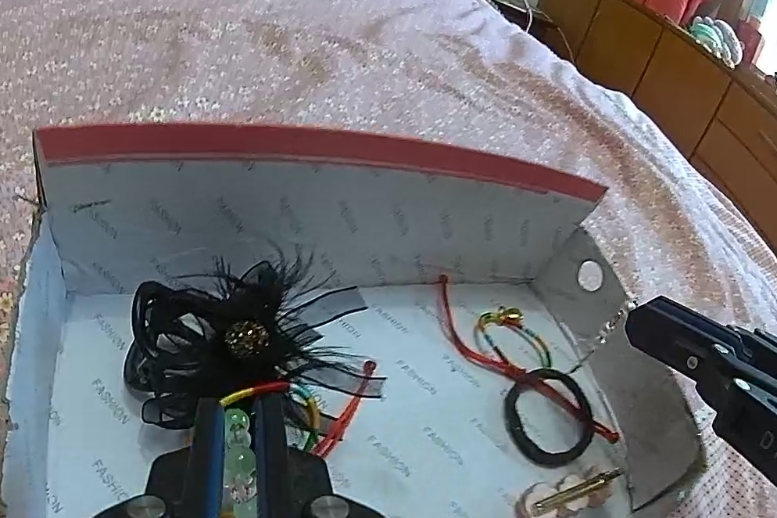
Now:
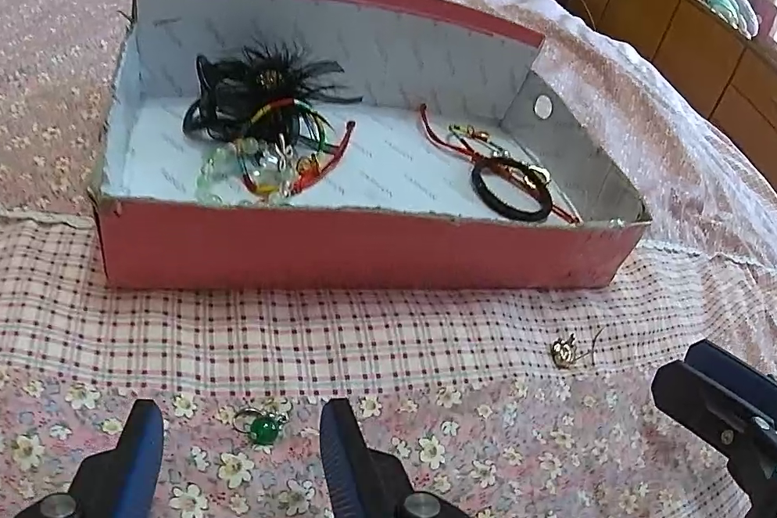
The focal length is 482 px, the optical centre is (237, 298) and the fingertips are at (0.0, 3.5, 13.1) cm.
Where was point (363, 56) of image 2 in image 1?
[374, 227]
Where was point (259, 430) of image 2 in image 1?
out of view
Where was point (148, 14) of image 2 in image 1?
[62, 197]
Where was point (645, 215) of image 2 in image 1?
[703, 461]
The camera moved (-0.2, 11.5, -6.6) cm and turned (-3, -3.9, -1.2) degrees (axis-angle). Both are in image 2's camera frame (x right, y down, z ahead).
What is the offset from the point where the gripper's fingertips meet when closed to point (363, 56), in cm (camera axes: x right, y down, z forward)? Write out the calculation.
Same point in image 1: (374, 227)
Lens distortion: too large to triangulate
Depth by eye ≈ 27.2 cm
Right of the camera ≈ 8.0 cm
Down from the camera ≈ -15.4 cm
Offset = (right, down, depth) − fingertips = (8.0, -15.4, 27.2) − (0.0, 3.5, 13.1) = (8.0, -18.9, 14.1) cm
If I closed now, would that point be between the fingertips? no
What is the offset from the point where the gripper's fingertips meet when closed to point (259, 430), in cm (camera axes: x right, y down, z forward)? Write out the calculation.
Same point in image 1: out of view, so can't triangulate
Depth by eye ≈ 15.8 cm
Right of the camera = (x − centre x) × depth / focal length = (259 − 237) × 15.8 / 482 = 0.7 cm
Down from the camera = (y − centre y) × depth / focal length = (430 − 298) × 15.8 / 482 = 4.3 cm
Offset = (right, down, depth) − fingertips = (0.7, 4.3, 15.8) − (0.0, 3.5, 13.1) = (0.7, 0.8, 2.7) cm
If I closed now, would that point be between the fingertips? no
